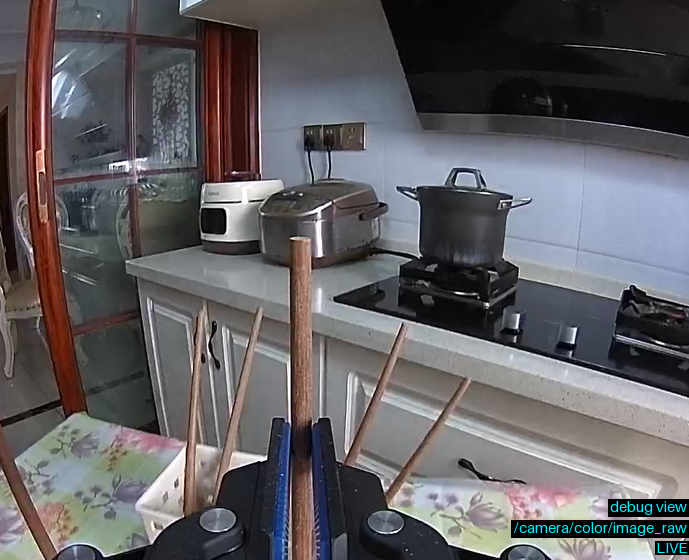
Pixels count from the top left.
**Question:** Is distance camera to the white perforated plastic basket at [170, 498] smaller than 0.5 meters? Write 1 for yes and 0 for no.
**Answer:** 1

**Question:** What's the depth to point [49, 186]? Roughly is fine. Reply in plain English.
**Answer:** Along the camera's viewing axis, point [49, 186] is 1.13 meters out.

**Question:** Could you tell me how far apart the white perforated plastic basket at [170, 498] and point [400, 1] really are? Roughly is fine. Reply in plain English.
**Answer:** A straight line from the white perforated plastic basket at [170, 498] to point [400, 1] would be 1.08 meters long.

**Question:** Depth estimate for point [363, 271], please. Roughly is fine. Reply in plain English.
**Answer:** Seen from the camera, point [363, 271] lies at a depth of 1.12 meters.

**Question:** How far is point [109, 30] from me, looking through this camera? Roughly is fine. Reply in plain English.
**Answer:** The camera is separated from point [109, 30] by 1.22 meters.

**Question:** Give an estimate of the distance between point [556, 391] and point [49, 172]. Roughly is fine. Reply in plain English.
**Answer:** The segment joining point [556, 391] and point [49, 172] has a length of 1.40 meters.

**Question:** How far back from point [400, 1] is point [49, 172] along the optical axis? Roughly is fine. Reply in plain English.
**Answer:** Point [49, 172] is more remote from the camera than point [400, 1] by 0.21 meters.

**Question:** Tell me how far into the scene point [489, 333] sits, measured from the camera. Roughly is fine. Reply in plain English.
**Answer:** The camera's distance to point [489, 333] comes out to 0.73 meters.

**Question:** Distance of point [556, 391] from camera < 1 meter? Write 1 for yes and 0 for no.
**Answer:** 1

